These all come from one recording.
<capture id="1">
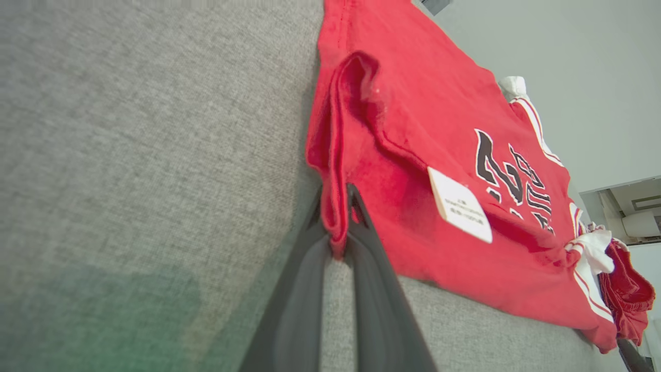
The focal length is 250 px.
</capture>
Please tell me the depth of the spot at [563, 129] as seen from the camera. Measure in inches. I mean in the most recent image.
29 inches
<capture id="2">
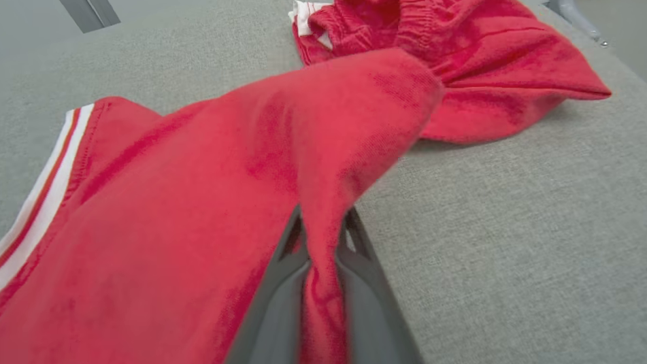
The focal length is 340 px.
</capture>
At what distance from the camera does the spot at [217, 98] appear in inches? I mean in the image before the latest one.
4 inches
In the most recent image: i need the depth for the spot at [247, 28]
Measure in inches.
12 inches
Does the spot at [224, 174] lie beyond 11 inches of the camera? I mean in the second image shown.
Nope
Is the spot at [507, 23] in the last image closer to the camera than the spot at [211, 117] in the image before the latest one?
Nope
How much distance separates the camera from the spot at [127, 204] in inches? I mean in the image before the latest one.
3 inches
